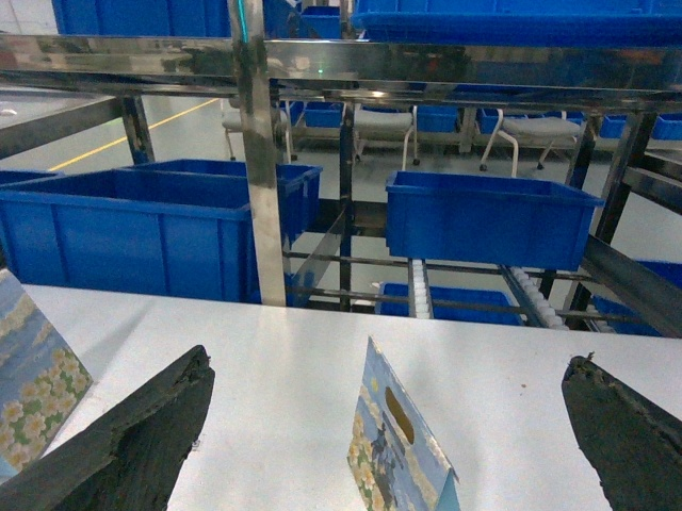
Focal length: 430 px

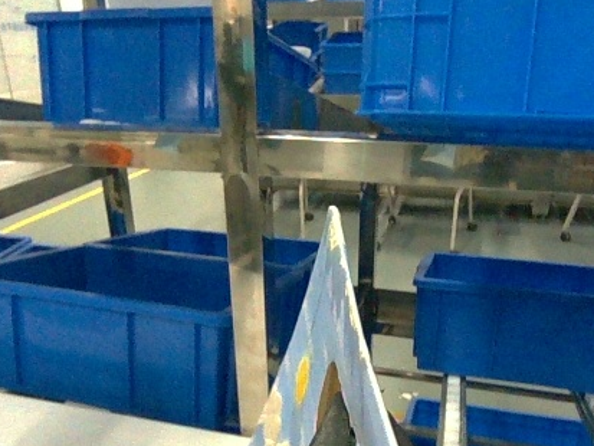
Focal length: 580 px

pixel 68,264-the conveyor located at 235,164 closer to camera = conveyor located at 235,164
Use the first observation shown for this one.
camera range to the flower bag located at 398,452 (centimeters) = 31.3
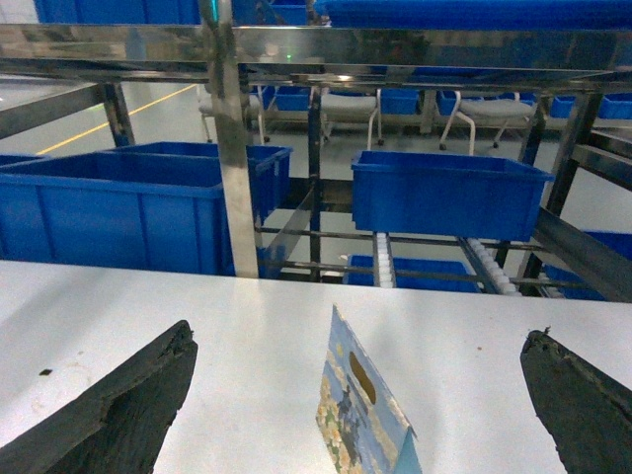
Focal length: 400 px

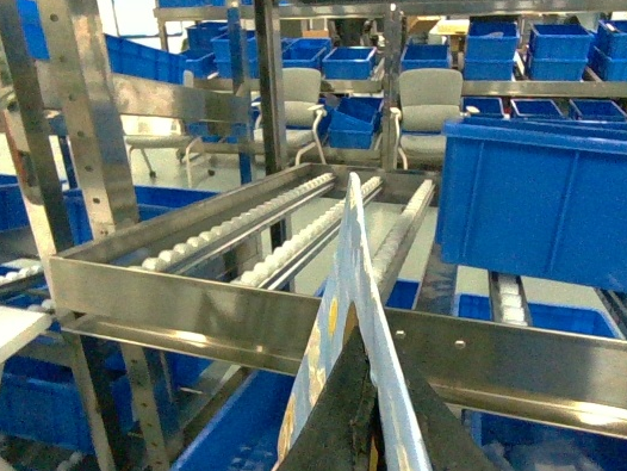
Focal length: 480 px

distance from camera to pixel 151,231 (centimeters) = 77.2
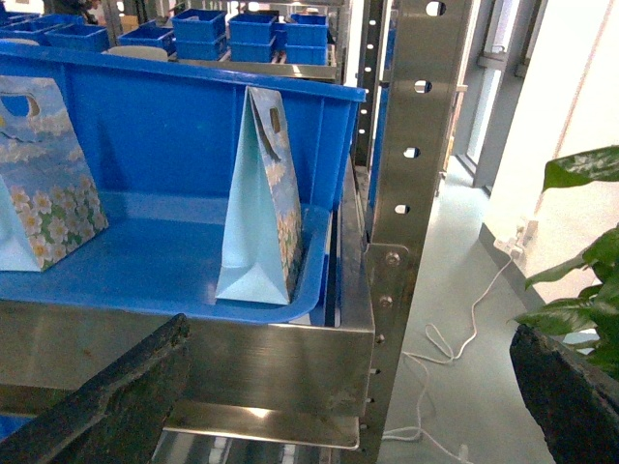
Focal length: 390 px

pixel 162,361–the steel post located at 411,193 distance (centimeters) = 27.1
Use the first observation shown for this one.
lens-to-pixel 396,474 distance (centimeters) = 31.9
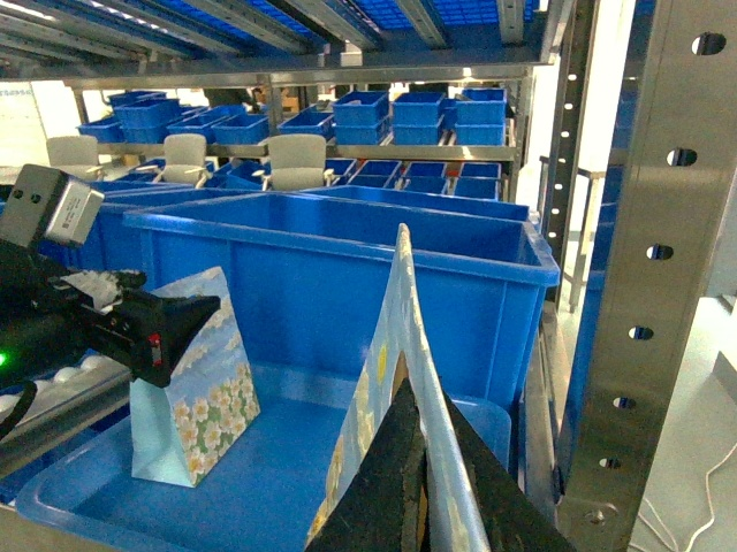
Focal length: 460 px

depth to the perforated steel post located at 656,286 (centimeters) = 24.8
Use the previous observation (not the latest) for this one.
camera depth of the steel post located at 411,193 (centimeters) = 32.0
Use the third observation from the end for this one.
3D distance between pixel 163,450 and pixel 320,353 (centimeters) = 90.3
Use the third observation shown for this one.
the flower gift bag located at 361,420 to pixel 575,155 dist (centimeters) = 109.5
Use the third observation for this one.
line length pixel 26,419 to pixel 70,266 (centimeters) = 29.9
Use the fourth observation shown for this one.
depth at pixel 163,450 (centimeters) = 91.2
